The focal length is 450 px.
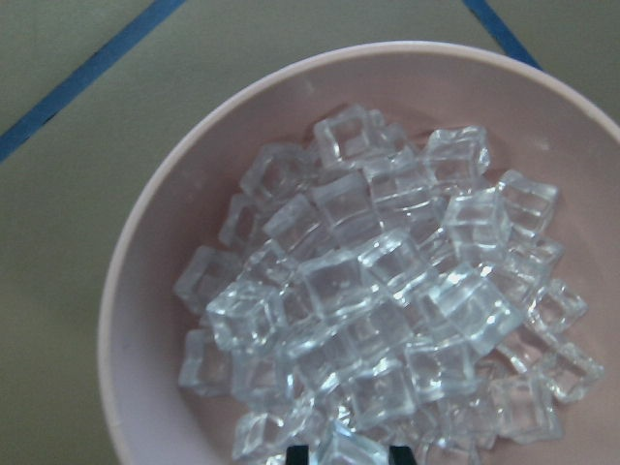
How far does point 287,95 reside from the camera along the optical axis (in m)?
0.154

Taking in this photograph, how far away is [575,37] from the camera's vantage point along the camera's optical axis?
24.5 cm

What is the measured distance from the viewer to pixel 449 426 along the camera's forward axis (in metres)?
0.195

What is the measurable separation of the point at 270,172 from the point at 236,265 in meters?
0.042

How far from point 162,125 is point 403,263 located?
14.3 centimetres

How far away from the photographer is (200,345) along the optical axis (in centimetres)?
19.1

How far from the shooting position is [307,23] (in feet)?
0.778

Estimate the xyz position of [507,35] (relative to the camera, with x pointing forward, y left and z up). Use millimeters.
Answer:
(243, -107, 107)

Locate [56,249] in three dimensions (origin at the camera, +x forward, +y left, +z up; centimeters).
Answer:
(23.3, 13.3, -1.0)

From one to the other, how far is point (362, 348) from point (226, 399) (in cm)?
6.4

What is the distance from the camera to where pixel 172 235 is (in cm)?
16.6

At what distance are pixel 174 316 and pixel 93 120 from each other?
4.66 inches

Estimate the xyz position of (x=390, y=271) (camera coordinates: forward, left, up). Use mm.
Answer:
(186, -33, -17)

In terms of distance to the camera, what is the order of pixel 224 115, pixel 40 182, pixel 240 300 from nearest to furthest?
pixel 224 115 → pixel 240 300 → pixel 40 182

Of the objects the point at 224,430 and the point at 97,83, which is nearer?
the point at 224,430

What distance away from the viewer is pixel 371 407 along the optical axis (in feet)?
0.623

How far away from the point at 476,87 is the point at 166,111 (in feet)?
0.505

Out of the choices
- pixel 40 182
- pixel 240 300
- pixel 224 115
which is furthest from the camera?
pixel 40 182

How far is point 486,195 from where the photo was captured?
188 millimetres

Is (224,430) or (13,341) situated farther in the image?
(13,341)

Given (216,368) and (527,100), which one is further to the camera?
(216,368)

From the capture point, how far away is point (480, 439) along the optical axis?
0.197 meters

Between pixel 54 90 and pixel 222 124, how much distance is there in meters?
0.139
